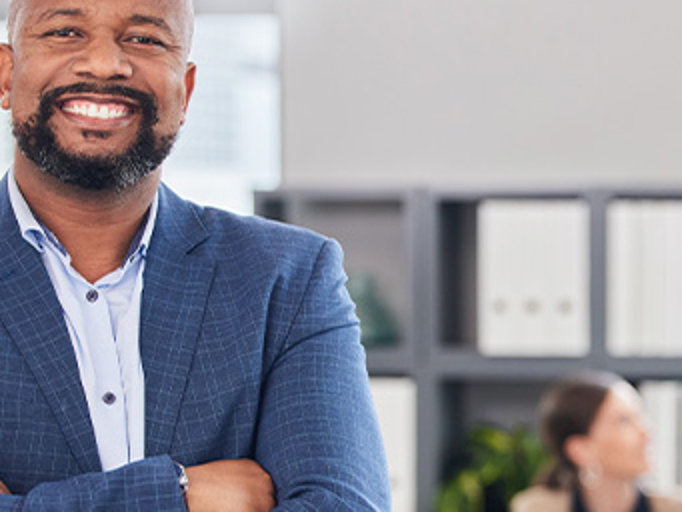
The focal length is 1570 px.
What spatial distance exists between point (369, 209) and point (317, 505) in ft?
11.0

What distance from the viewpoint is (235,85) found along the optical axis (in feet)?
17.8

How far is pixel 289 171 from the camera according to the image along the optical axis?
16.5ft

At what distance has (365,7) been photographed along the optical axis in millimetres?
4966

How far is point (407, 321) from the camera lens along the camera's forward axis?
4754 millimetres

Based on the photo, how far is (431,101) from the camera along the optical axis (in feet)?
16.0

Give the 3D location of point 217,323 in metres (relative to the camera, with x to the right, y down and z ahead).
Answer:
(-0.13, 0.07, 1.65)

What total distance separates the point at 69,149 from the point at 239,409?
317mm

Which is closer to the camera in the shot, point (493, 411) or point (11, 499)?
point (11, 499)

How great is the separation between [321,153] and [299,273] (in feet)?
10.9

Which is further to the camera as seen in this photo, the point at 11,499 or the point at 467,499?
the point at 467,499

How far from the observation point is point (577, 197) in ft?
14.6

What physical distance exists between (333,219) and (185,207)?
319cm

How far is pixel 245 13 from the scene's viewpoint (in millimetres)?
5301

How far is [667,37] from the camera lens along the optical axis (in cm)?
468

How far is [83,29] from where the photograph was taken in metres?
1.63

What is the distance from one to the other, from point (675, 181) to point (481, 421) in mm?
943

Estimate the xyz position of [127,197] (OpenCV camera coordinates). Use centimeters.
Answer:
(-23, -6, 169)

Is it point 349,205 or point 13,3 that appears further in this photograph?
point 349,205

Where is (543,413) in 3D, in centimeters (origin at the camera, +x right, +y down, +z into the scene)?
(53, 41, 407)

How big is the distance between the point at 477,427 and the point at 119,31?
3.20 metres
